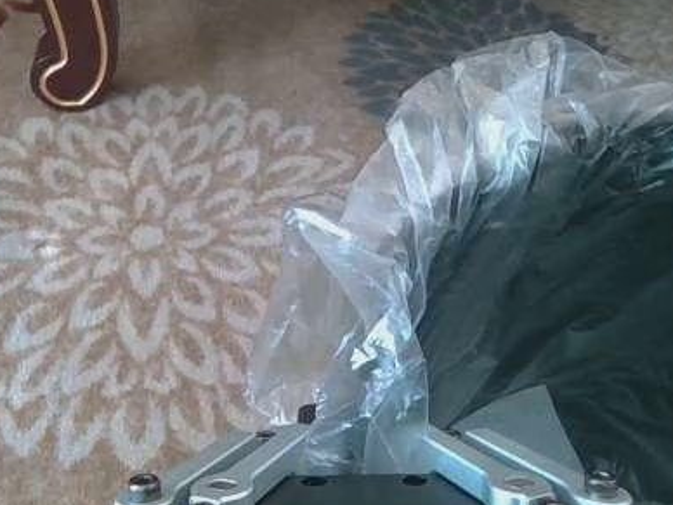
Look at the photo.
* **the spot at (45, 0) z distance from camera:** 0.642 meters
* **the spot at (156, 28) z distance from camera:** 0.845 meters
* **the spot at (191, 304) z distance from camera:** 0.591 meters
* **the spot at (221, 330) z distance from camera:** 0.577 meters
